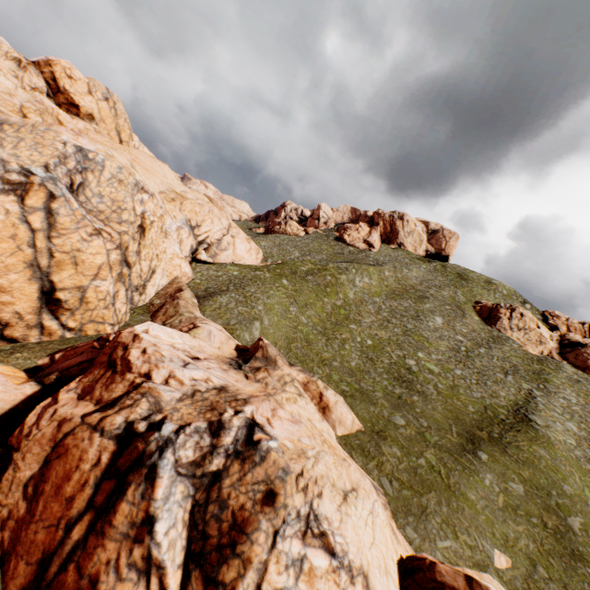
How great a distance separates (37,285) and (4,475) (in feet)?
44.7

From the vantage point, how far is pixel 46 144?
2050cm

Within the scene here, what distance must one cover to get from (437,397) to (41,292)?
36219 mm

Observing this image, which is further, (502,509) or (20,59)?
(20,59)

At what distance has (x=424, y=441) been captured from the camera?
23703 millimetres

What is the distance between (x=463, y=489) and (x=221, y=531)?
1783 centimetres

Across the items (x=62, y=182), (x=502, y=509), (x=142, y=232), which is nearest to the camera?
(x=502, y=509)

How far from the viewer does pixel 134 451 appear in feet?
35.3

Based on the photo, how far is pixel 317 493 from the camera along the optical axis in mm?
10656

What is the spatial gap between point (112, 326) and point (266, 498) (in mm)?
21653

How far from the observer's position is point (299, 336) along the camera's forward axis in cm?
3491

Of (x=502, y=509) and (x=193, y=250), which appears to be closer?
(x=502, y=509)

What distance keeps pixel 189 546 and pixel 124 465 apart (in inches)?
139

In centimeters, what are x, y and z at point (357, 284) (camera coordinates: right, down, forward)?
(1119, -191, 5303)

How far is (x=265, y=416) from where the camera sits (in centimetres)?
1312

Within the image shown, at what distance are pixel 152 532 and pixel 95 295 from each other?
20.1 meters

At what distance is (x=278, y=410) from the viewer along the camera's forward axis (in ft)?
46.0

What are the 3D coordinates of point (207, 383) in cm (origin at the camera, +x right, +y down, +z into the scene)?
(-444, 449, 1503)

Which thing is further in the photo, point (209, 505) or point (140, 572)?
point (209, 505)

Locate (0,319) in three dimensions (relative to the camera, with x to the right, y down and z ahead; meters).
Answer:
(-19.98, 1.66, 20.02)

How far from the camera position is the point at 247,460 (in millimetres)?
11195

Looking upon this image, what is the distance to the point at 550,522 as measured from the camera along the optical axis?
19078 millimetres

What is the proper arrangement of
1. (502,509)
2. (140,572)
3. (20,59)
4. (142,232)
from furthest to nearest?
(20,59) > (142,232) > (502,509) > (140,572)
